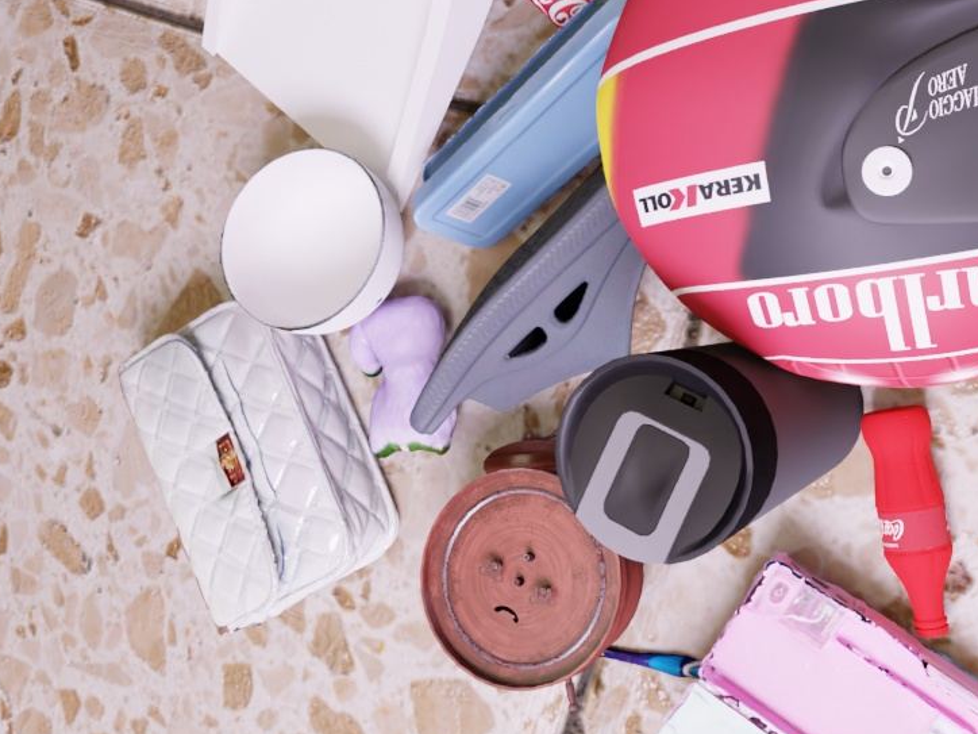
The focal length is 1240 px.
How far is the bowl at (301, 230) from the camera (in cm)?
76.7
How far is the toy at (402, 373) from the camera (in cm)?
77.2
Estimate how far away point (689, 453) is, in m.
0.544
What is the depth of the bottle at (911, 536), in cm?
65.3
